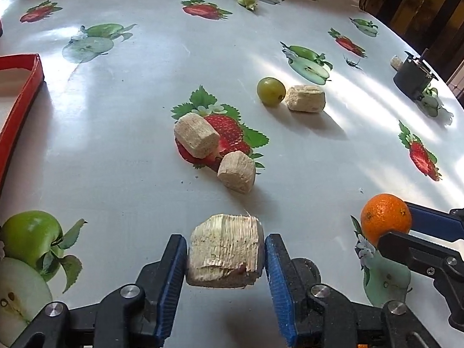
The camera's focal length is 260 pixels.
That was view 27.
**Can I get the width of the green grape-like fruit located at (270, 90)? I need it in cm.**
2.8

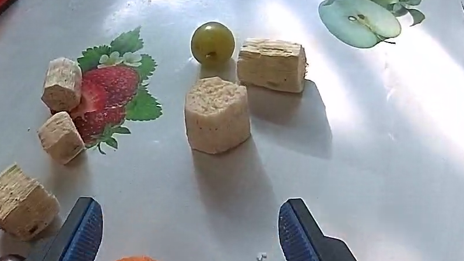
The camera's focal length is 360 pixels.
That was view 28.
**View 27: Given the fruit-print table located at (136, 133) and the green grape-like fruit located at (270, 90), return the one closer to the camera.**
fruit-print table

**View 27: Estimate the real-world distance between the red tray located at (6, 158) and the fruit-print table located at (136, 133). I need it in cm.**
10.4

